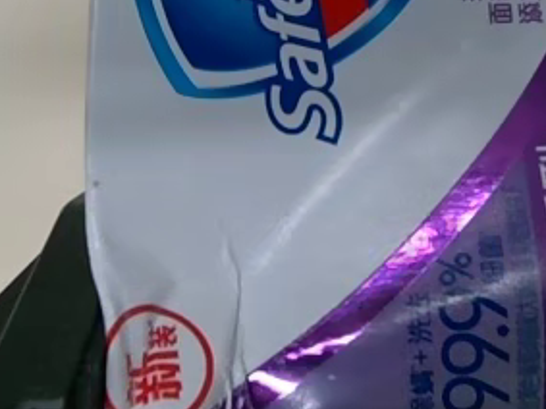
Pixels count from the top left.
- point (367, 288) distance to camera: 0.064 m
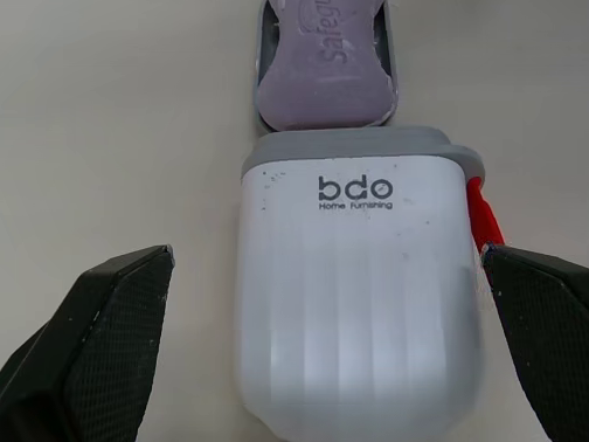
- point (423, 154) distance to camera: 0.120 m
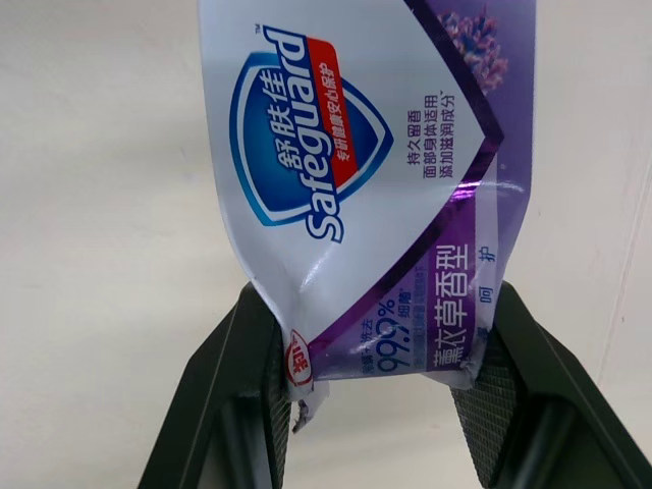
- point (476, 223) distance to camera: 0.065 m
